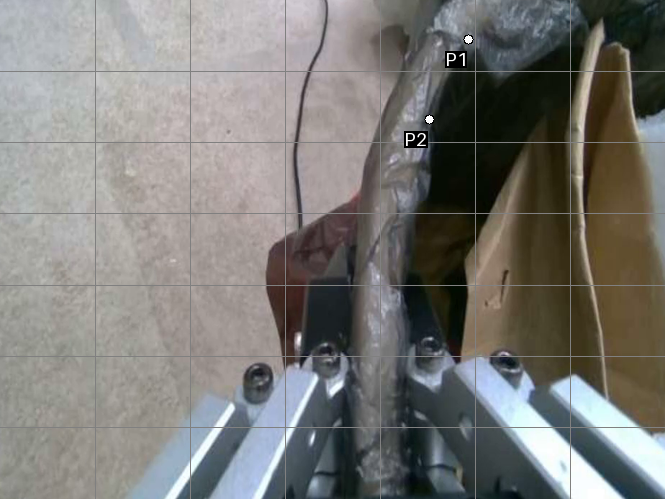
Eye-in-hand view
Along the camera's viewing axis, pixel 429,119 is 12.4 centimetres out.
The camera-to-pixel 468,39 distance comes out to 13.2 centimetres.
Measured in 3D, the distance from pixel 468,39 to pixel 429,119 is 3.1 centimetres.
